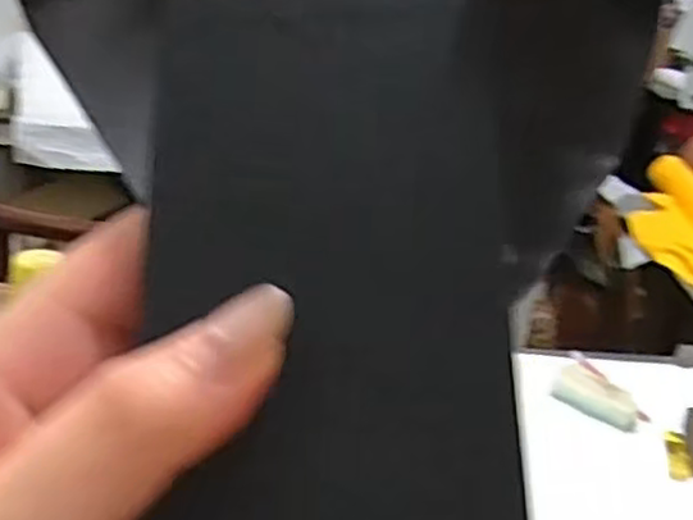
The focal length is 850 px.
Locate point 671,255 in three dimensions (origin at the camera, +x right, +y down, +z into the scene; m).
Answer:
(0.549, -0.007, 1.429)

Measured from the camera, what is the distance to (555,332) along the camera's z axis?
212.9cm

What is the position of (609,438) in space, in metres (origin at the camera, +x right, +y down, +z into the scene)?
(0.285, 0.194, 0.921)

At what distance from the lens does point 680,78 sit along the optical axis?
7.540 feet

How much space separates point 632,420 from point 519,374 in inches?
5.20

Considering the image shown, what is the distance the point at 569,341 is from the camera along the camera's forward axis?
2.24m

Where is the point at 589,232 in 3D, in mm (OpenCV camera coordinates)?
(635, -72, 2214)

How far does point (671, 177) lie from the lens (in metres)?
1.65

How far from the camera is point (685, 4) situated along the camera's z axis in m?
2.35

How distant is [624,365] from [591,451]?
200 millimetres

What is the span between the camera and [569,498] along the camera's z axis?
0.87 metres

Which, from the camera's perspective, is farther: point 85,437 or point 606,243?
point 606,243

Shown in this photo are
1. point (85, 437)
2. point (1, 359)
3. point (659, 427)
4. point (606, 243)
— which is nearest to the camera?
point (85, 437)

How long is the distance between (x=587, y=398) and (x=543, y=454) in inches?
3.48

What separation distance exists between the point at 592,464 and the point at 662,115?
177.8 centimetres

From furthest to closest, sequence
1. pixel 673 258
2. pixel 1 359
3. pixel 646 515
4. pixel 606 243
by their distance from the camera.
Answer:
pixel 606 243 > pixel 673 258 > pixel 646 515 > pixel 1 359

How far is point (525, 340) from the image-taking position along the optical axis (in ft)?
7.06

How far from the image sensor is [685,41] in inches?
91.17

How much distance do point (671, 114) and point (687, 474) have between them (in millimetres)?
1778

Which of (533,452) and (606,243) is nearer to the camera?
(533,452)

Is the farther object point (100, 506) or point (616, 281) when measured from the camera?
point (616, 281)

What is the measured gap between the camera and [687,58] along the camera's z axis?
7.447 ft

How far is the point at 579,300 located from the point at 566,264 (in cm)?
10.4
